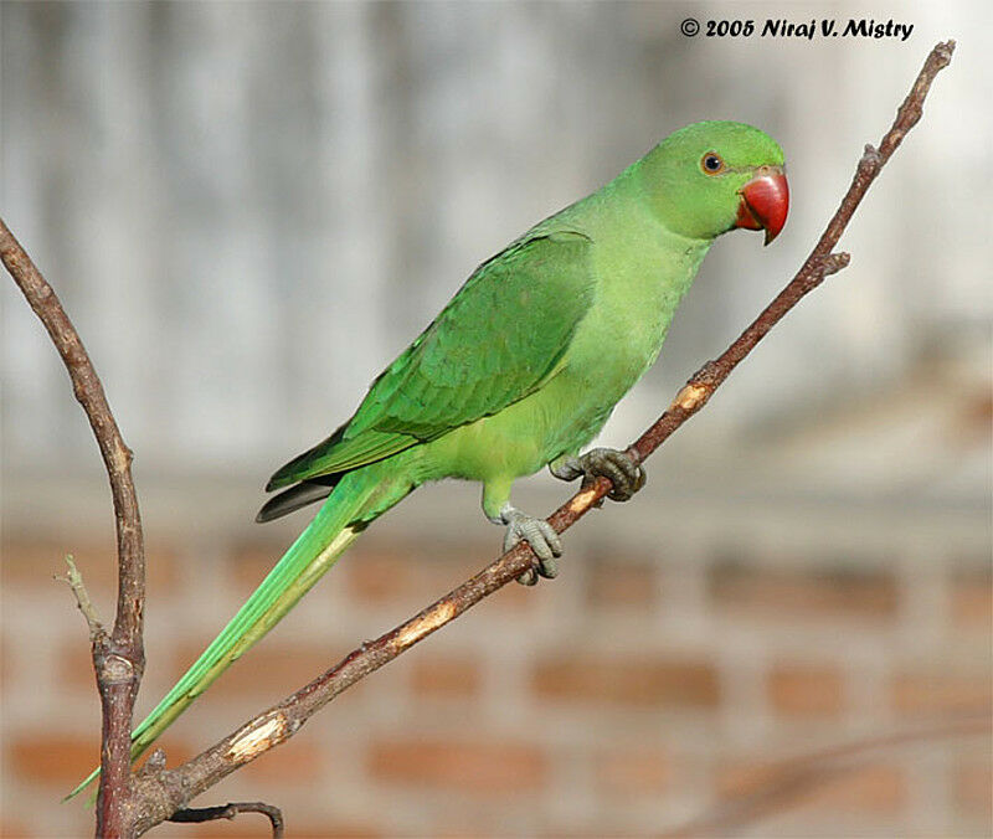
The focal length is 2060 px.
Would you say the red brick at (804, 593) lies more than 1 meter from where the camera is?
Yes
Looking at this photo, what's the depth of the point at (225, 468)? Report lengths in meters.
2.30
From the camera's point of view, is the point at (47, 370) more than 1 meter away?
Yes
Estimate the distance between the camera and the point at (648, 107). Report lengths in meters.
2.28
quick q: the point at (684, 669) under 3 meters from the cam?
Yes
